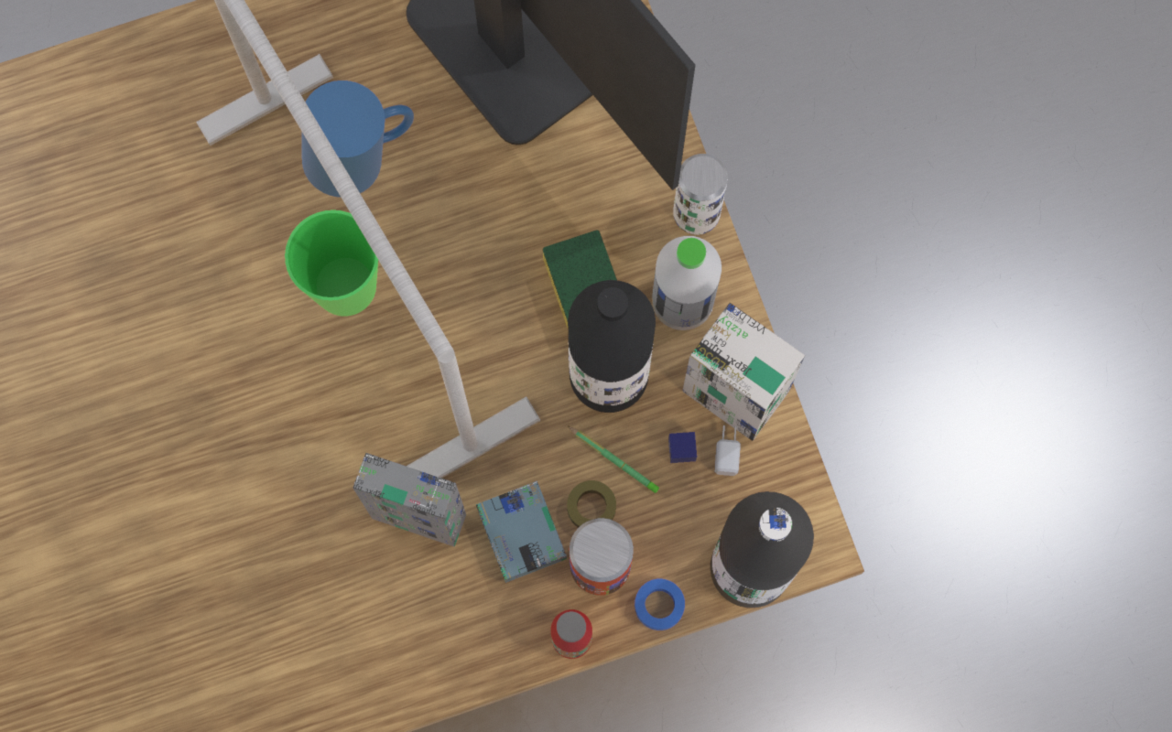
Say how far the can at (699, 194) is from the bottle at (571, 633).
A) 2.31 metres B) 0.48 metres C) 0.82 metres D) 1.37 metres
B)
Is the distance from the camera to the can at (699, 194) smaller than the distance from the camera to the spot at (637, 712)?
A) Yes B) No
A)
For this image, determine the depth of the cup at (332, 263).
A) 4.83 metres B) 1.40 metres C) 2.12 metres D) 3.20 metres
C)
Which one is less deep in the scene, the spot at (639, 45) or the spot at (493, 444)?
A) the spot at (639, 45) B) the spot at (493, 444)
A)
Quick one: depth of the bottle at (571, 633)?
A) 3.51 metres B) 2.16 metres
B)
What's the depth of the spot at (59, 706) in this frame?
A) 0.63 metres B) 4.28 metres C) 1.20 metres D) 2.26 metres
D)
